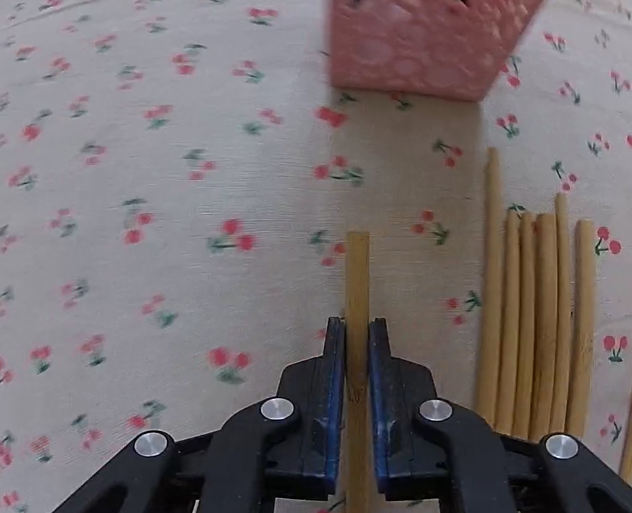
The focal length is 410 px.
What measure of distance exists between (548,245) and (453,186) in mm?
44

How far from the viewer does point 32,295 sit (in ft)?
0.474

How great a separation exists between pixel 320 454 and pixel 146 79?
0.171 meters

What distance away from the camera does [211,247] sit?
0.146 m

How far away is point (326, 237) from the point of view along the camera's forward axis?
146mm

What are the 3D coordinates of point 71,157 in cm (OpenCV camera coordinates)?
(-11.3, -4.2, 15.7)

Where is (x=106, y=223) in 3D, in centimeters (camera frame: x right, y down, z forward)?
(-8.6, -1.2, 15.0)

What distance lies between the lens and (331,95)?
159 mm

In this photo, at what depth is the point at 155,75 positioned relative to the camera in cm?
16.5

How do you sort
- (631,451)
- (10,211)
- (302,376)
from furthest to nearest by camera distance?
(10,211) → (631,451) → (302,376)

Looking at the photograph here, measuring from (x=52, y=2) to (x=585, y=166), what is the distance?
0.326 m

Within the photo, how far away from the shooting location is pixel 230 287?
0.143 m

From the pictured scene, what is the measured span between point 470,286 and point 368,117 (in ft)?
0.255

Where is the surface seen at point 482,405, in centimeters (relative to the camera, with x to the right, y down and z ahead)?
(5.7, 5.4, 12.8)

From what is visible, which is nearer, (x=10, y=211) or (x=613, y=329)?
(x=613, y=329)

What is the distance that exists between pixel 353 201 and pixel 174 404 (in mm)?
100

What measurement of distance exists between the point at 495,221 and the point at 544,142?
0.049 m

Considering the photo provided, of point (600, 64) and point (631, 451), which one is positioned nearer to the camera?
point (631, 451)

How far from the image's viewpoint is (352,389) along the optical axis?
12.3 cm

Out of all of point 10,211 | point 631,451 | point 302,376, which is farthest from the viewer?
point 10,211

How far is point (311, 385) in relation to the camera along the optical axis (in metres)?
0.091

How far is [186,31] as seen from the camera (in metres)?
0.170
